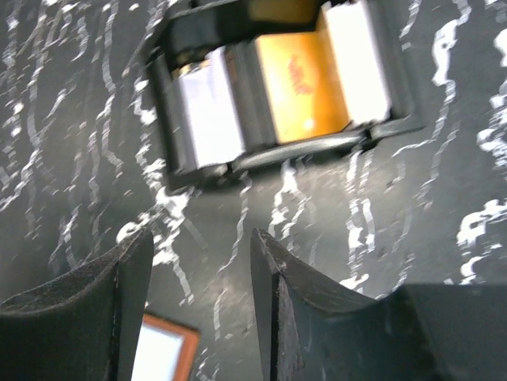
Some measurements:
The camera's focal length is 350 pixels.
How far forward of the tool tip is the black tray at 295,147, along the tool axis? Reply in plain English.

The black tray at 295,147: 0.085 metres.

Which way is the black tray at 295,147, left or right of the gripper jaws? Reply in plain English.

Going by the photo, right.

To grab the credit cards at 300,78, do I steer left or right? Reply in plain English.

Right, I think.

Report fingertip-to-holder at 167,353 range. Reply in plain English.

Something like 0.195 metres.

